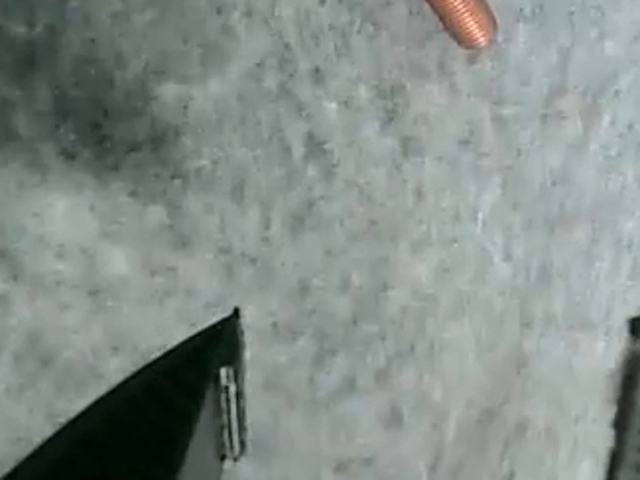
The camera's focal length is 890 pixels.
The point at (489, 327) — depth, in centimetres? 22.2 centimeters
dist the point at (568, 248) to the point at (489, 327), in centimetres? 3.7 centimeters
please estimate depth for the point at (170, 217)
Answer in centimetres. 14.7 centimeters
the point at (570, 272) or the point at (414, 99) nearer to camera the point at (414, 99)
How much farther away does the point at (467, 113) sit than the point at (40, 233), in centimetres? 6.3 centimeters
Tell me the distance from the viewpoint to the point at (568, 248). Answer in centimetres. 24.2 centimeters
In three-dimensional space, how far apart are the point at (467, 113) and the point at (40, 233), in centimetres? 10.1 centimeters
